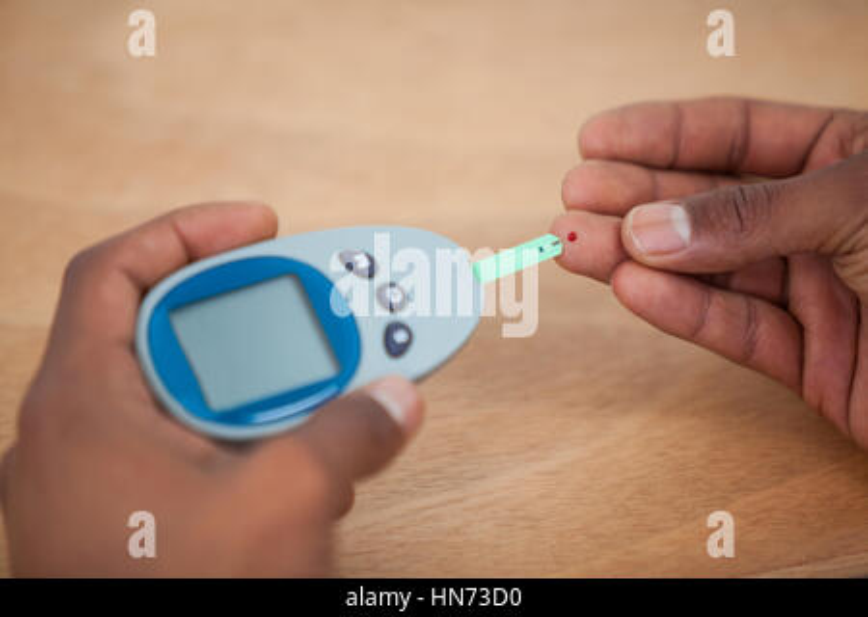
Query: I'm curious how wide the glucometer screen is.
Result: 3.8 centimetres
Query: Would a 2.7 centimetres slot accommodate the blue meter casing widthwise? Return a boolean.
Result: False
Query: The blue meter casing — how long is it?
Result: Best guess, 9.2 centimetres.
